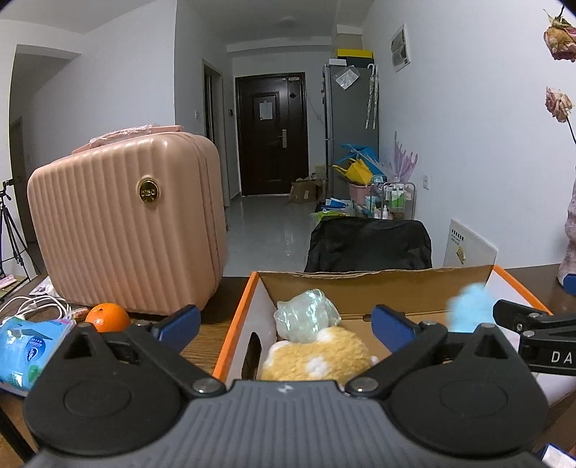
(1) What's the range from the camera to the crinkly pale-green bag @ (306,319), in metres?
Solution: Approximately 0.254 m
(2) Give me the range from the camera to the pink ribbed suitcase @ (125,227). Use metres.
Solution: Approximately 0.276 m
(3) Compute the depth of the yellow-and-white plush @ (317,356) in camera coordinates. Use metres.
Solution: Approximately 0.199 m
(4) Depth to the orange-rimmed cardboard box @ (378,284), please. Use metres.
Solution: Approximately 0.309 m
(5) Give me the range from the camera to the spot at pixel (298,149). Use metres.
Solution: Approximately 4.392 m
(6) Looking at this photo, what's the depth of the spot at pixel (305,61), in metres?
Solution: Approximately 3.766 m
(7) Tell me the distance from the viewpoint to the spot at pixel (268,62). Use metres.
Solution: Approximately 3.811 m
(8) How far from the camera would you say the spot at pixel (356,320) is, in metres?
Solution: Approximately 0.323 m
